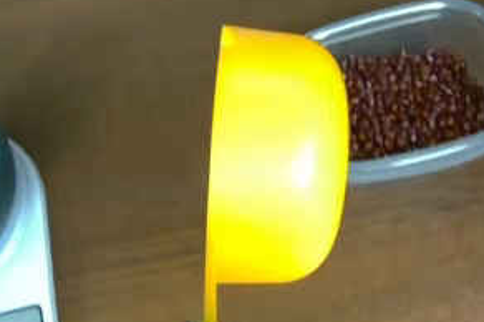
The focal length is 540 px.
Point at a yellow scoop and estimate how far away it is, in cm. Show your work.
Position in the image: (279, 130)
Opposite edges: (210, 192), (342, 200)
Span in pixels = √((342 - 210)² + (200 - 192)²) = 132 px
Real span ≈ 2.6 cm
Distance from the camera = focal length · real span / span in pixels = 540 · 2.6 / 132 = 10.6 cm
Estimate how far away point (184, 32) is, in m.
0.495
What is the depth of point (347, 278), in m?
0.386
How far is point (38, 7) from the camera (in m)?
0.531
